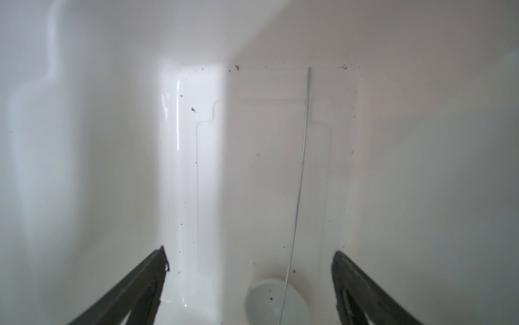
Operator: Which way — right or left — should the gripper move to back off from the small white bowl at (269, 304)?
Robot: left
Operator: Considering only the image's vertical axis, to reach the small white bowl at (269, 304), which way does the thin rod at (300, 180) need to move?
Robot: down
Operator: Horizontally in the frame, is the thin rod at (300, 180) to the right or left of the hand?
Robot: right
